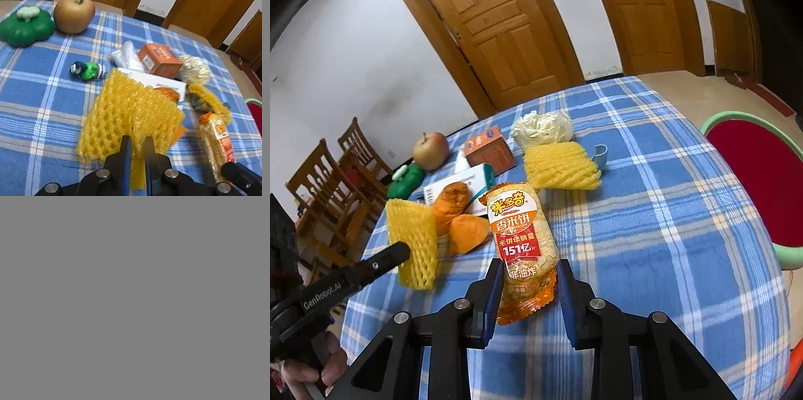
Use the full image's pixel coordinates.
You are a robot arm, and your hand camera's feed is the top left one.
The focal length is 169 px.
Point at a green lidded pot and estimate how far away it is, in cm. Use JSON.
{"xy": [26, 27], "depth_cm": 18.4}
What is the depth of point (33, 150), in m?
0.125
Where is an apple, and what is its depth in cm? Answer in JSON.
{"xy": [74, 12], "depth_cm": 21.4}
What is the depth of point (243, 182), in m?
0.123
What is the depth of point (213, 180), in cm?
18.1
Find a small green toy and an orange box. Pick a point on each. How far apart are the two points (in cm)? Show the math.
Small green toy: at (88, 71), depth ≈ 19.1 cm
Orange box: at (159, 60), depth ≈ 21.3 cm
Gap across the image ≈ 8.8 cm
Depth gap = 21.3 − 19.1 = 2.2 cm
Total distance = √(gap across the image² + depth gap²) = √(8.8² + 2.2²) = 9.1 cm
